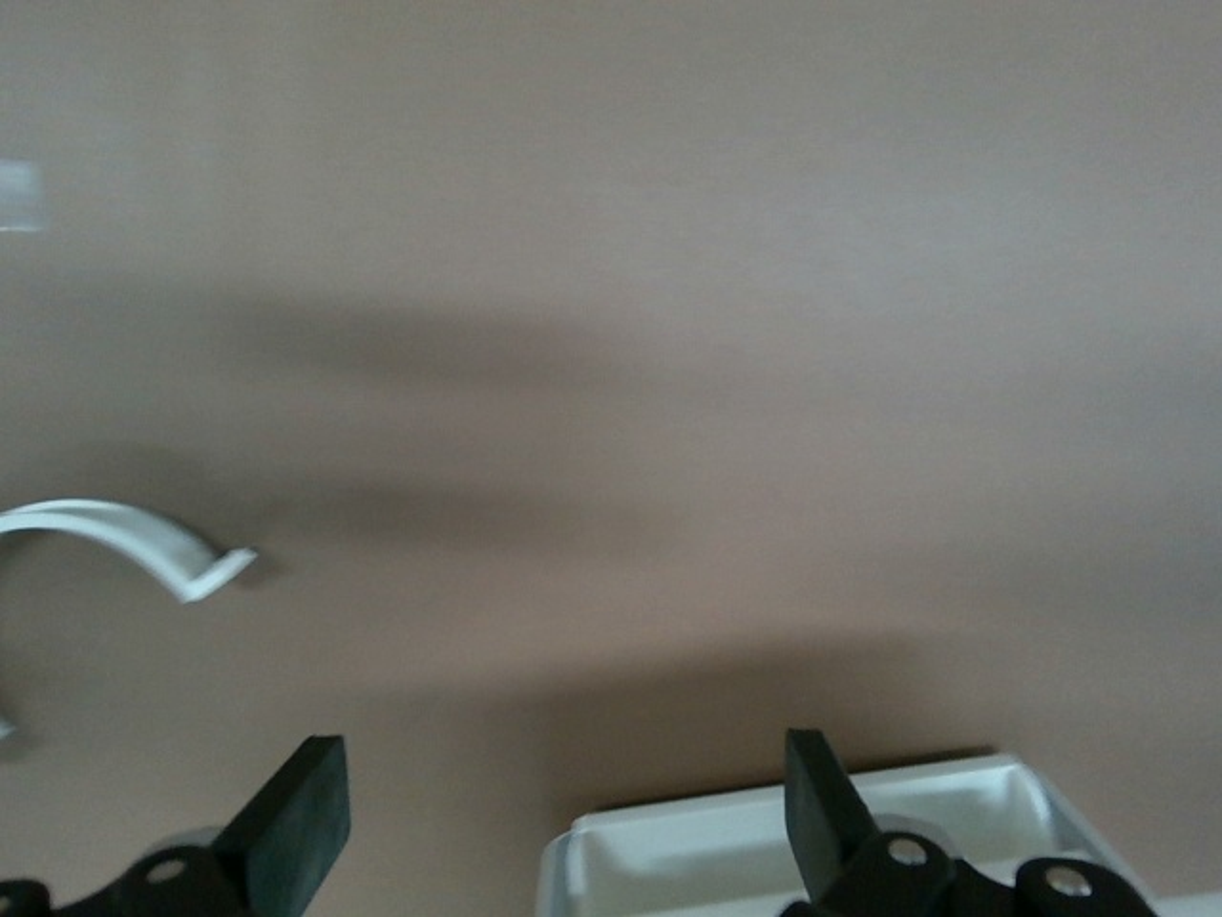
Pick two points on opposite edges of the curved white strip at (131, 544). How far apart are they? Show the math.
Physical span ≈ 10.7 cm
Endpoints: (25, 506), (232, 580)
Apparent span = √((232 - 25)² + (580 - 506)²) = 220 px
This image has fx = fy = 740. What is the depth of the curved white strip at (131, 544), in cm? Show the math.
Depth = focal length × physical span / apparent span = 740 × 10.7 / 220 = 36.0 cm
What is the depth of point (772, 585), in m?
0.395
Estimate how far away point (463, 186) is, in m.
0.339
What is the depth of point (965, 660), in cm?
41.0
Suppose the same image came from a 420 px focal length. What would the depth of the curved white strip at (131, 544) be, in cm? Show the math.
Depth = focal length × physical span / apparent span = 420 × 10.7 / 220 = 20.4 cm
